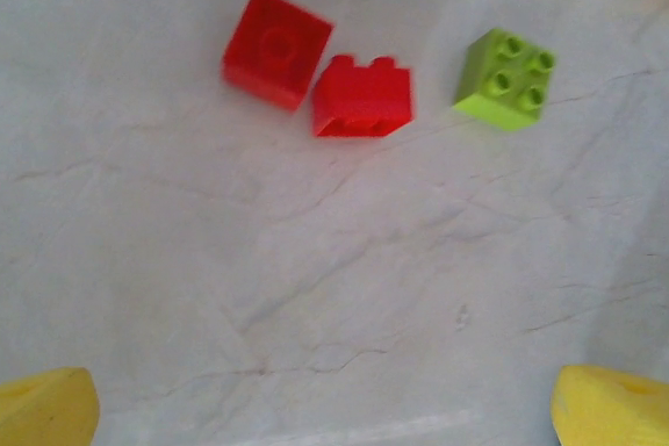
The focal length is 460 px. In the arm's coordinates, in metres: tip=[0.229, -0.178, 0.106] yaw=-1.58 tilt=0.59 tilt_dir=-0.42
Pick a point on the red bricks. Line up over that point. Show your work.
Red bricks: pixel (278, 45)
Going straight down, the gripper lands at: (263, 325)
Offset right in the picture: about 0.002 m
Offset up in the picture: about 0.103 m
Picture right, in the arm's axes = (cos(yaw), sin(yaw)) = (cos(-1.58), sin(-1.58)) = (-0.009, -1.000)
Picture up, in the arm's axes = (-sin(yaw), cos(yaw)) = (1.000, -0.009)
Move = offset right * picture right + offset up * picture up = 0.002 * (-0.009, -1.000) + 0.103 * (1.000, -0.009) = (0.103, -0.003) m
Target = tip + move = (0.229, -0.178) + (0.103, -0.003) = (0.332, -0.181) m
Length of the move = sqrt(0.103^2 + (-0.003)^2) = 0.103 m
Already lined up (within 0.02 m)? 0.103 >= 0.02, so no
